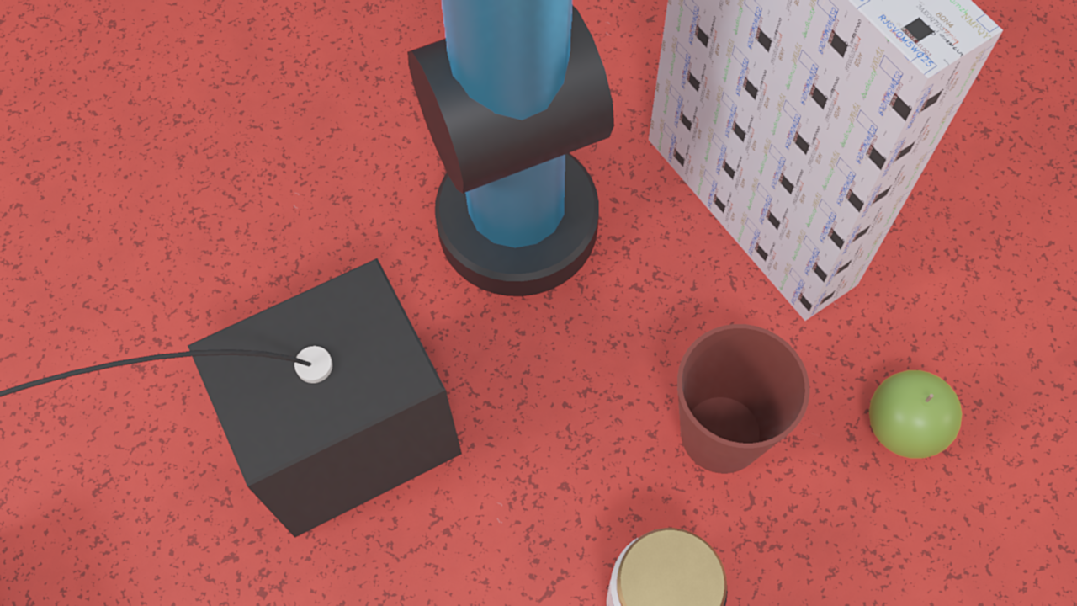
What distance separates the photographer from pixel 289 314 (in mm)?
708

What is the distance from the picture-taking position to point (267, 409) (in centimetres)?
68.3

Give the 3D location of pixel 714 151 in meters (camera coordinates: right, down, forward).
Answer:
(0.128, -0.110, 0.826)

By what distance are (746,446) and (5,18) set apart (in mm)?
729

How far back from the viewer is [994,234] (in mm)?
880

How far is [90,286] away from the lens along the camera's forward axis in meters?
0.872

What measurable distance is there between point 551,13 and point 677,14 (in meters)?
0.185

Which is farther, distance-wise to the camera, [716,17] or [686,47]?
[686,47]

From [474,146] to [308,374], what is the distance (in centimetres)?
17.1

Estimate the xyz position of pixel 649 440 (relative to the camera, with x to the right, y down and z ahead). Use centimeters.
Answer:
(8.0, 9.9, 81.6)

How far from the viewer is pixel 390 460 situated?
0.749 metres

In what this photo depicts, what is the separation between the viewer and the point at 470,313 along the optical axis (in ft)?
2.816

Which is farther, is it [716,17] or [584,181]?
[584,181]

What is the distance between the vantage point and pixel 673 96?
835 millimetres

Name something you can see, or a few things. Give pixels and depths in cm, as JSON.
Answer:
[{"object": "box", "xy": [811, 121], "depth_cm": 68.9}]

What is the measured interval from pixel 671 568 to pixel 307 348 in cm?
25.7

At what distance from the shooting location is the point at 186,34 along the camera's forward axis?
969mm

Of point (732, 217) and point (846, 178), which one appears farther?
point (732, 217)
